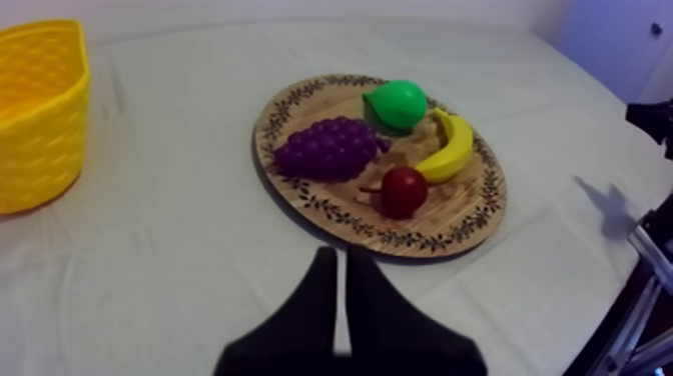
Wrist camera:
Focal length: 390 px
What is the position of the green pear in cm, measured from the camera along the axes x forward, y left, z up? (49.4, -8.1, 11.4)
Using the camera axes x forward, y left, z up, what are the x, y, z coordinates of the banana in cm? (46.9, -14.2, 5.6)
